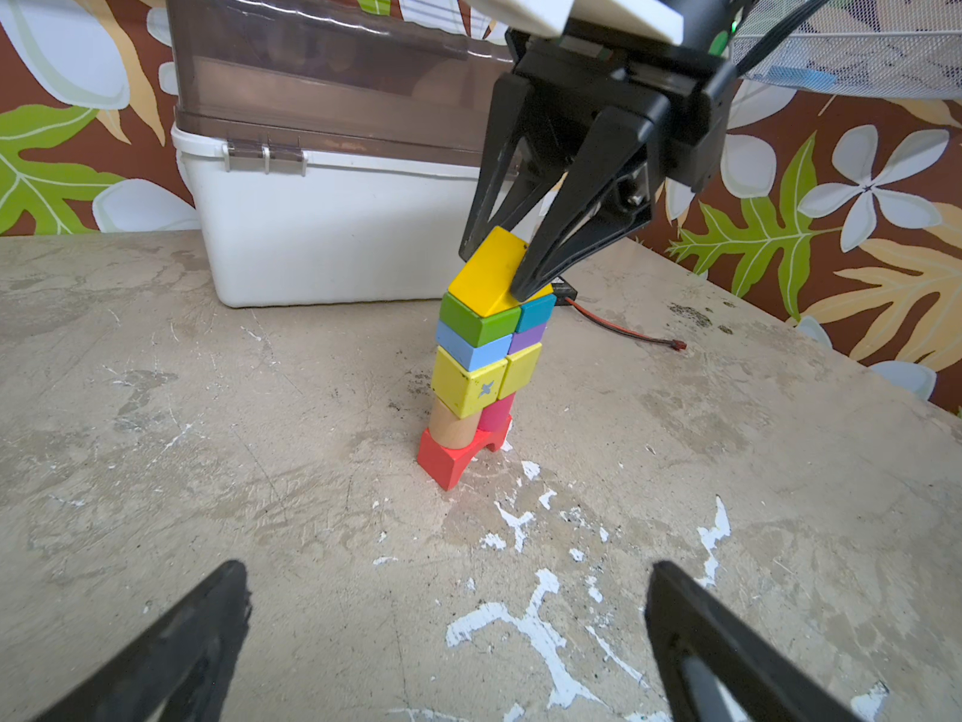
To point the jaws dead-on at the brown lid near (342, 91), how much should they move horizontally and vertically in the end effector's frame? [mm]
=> 73 left, 117 up
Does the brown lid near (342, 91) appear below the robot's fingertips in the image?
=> Nope.
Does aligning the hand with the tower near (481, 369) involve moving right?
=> Yep.
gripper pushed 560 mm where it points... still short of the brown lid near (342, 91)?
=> Nope.
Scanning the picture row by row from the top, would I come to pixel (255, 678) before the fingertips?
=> Nope.
